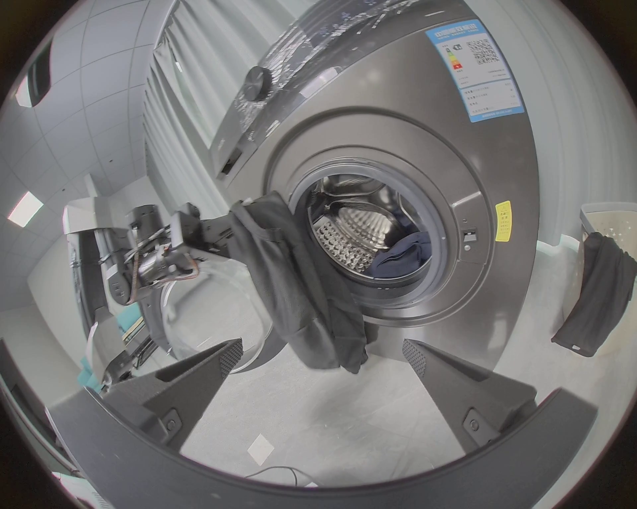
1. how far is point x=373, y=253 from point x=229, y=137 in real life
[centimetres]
59
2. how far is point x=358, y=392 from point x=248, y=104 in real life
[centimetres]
75
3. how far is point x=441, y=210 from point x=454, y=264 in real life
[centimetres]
9
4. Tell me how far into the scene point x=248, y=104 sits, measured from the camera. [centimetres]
22
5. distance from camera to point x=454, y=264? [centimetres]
22
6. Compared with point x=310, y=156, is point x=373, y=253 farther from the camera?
Yes.
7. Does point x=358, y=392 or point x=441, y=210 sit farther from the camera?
point x=358, y=392
